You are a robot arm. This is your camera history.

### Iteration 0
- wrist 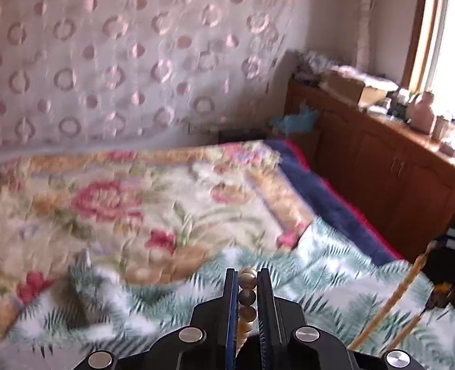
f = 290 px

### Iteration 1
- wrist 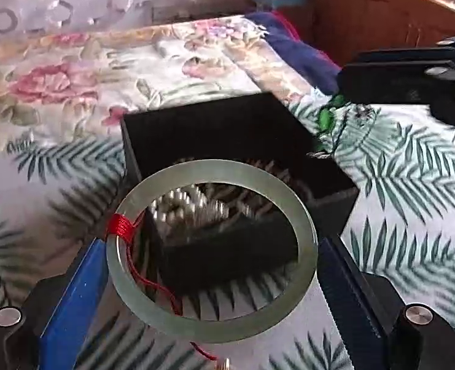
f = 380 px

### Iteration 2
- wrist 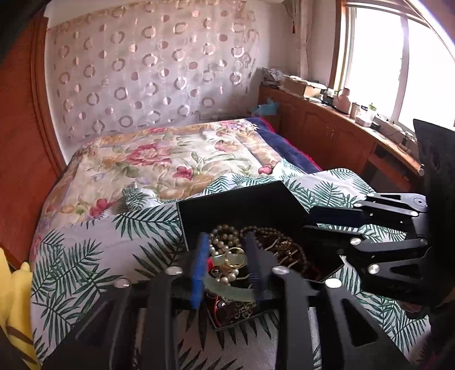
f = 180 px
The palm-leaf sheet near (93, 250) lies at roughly 0.18 m from the camera.
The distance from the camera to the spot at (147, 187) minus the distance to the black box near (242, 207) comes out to 0.48 m.
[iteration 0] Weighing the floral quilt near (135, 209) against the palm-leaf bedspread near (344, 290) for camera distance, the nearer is the palm-leaf bedspread.
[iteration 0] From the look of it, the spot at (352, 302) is 0.36 m from the camera.
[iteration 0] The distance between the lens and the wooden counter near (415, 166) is 1.22 m.
